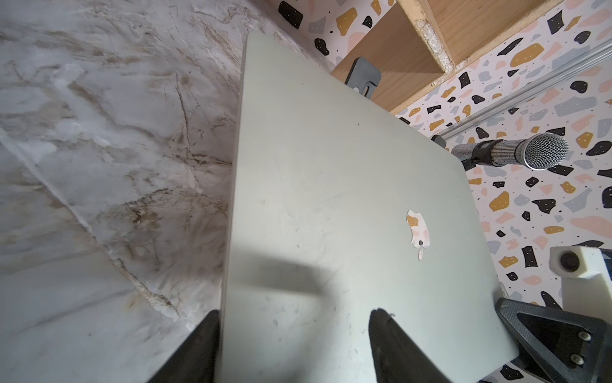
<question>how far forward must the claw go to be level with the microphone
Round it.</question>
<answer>Roughly 25 cm</answer>
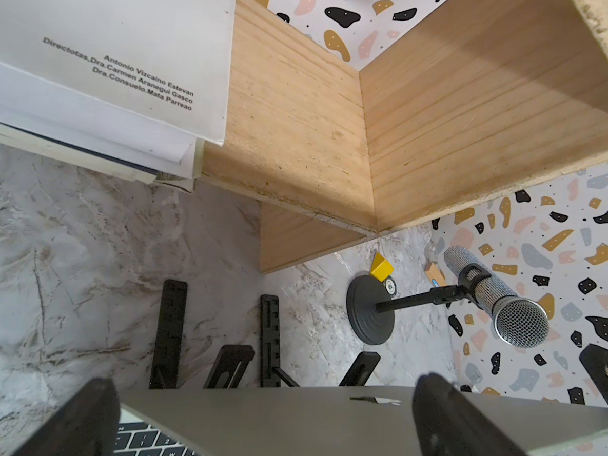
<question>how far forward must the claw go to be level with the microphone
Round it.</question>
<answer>Roughly 21 cm</answer>
